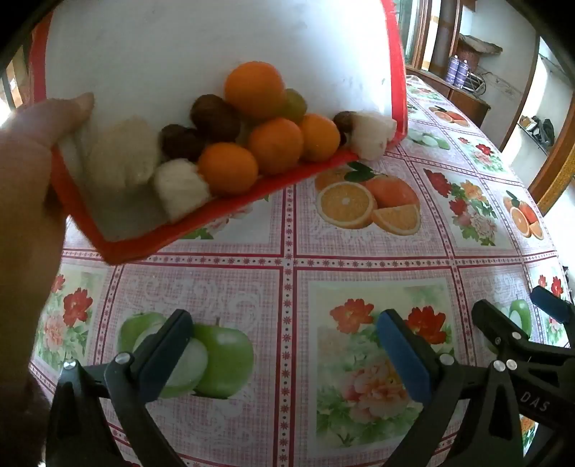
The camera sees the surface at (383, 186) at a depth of 0.168m.
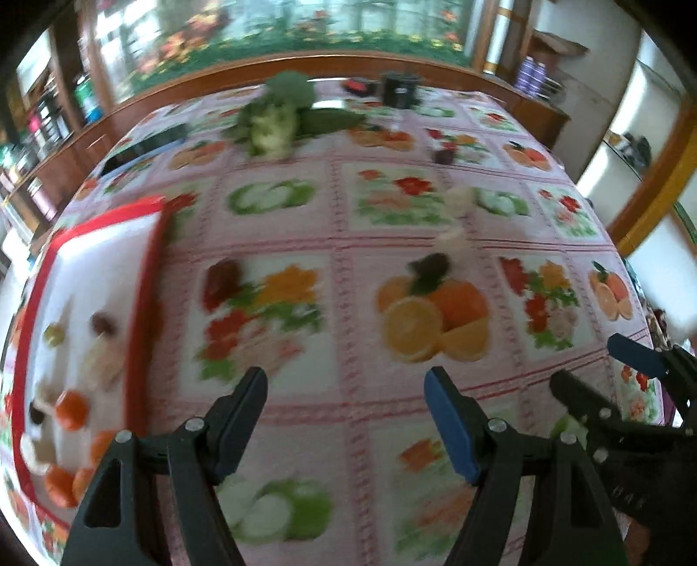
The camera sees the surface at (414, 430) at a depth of 0.142m.
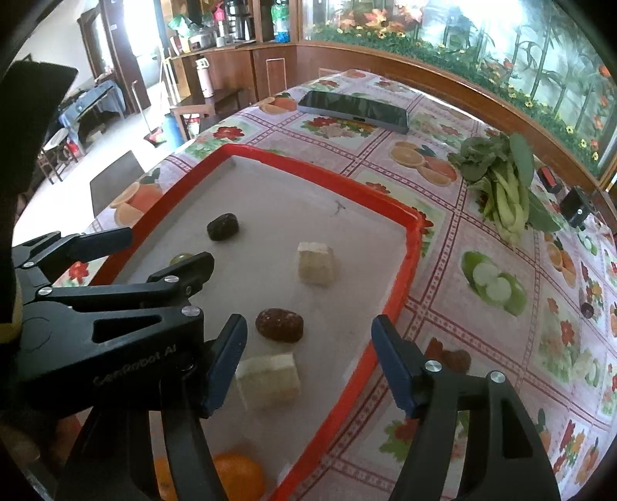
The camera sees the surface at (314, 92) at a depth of 0.320m.
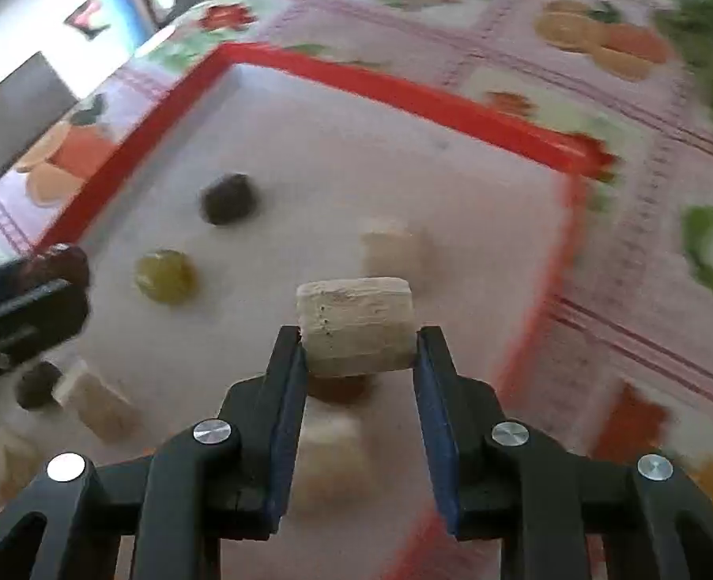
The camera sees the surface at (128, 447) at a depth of 0.177m.
